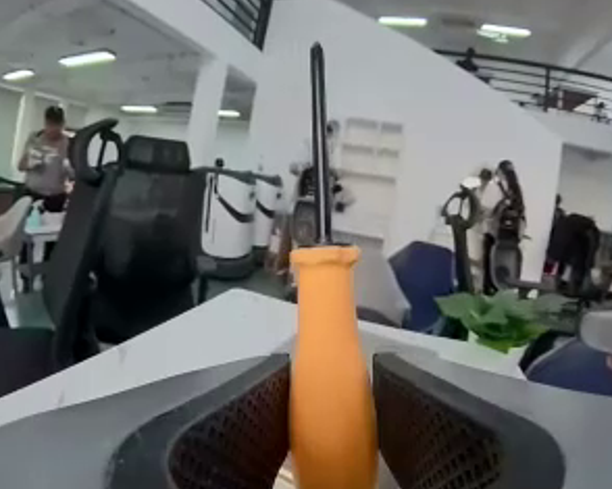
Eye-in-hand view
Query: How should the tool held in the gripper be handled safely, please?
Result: Keep a firm hold on its orange handle and point the metal tip away from people.
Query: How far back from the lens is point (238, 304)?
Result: 0.75 m.
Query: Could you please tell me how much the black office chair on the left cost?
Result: I can't tell its price from the photo.
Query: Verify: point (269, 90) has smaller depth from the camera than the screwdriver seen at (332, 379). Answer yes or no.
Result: No.
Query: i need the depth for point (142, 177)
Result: 1.40 m.
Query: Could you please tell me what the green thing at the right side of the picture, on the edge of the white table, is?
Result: A leafy green plant.
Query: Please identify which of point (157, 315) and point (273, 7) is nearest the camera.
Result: Point (157, 315).
